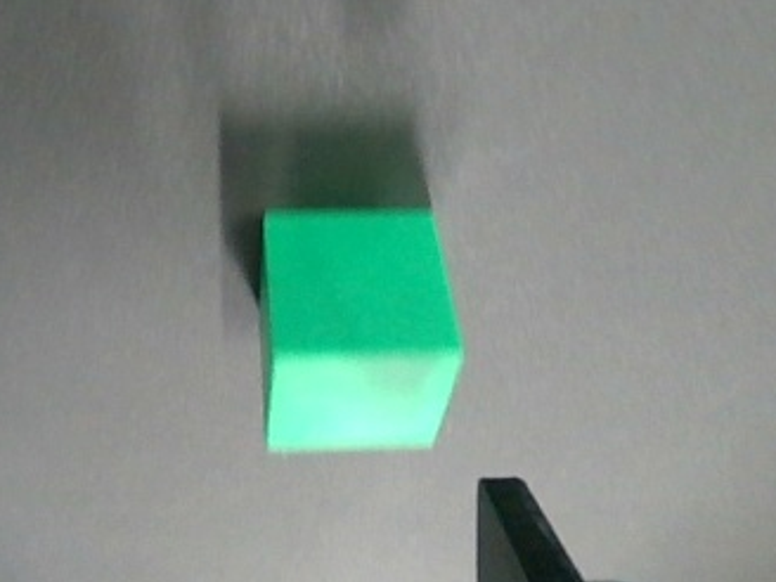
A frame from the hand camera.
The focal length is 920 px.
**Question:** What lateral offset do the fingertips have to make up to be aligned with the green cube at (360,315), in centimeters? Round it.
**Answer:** 3 cm to the right

